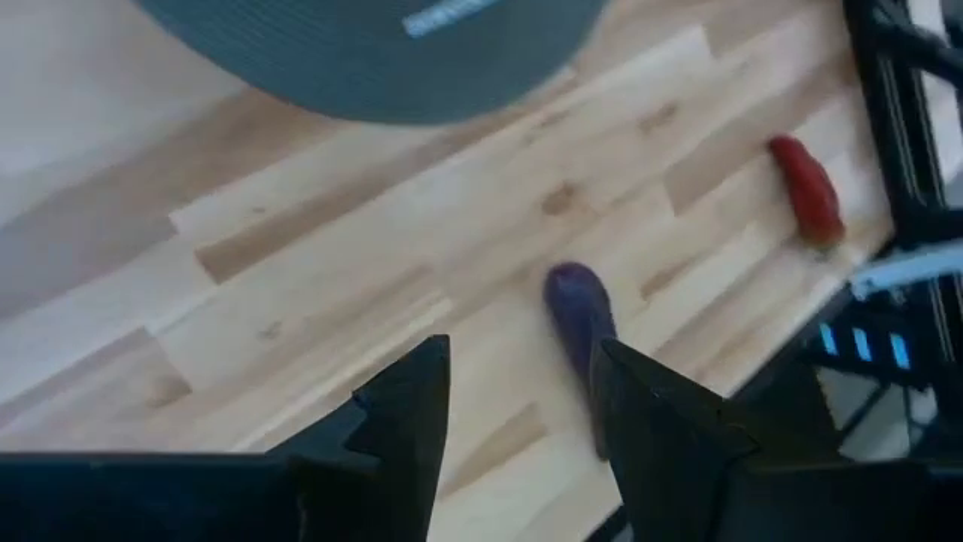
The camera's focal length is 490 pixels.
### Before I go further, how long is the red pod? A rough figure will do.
Around 12 cm

